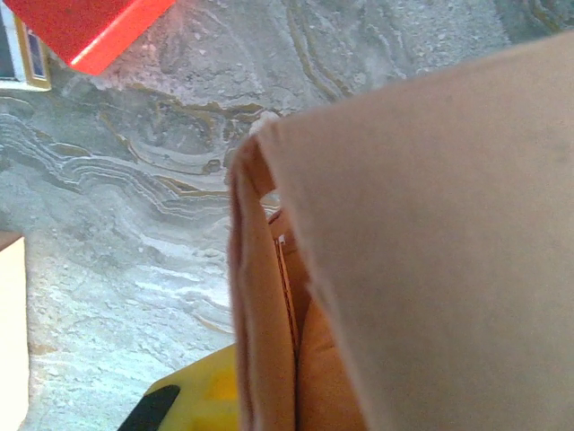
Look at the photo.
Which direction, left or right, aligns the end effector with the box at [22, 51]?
left
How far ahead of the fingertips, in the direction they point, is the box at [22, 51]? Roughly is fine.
around 80 millimeters
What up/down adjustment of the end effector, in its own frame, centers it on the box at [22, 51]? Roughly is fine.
71 millimeters up
